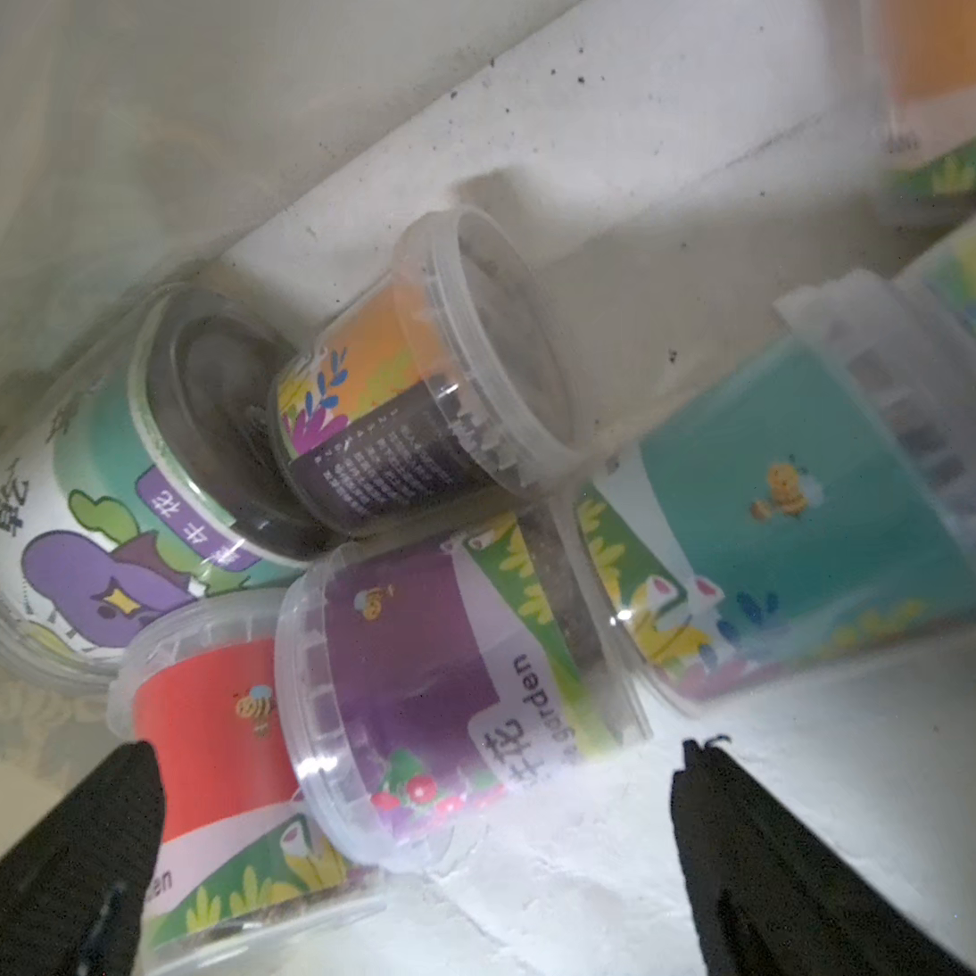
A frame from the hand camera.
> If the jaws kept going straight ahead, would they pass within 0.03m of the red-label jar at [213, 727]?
no
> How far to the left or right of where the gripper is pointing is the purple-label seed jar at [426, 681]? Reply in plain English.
Best guess: 0.003m to the right.
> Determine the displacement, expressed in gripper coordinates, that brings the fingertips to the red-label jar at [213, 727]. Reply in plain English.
Move the gripper 0.042m to the left, 0.020m down and 0.026m forward.
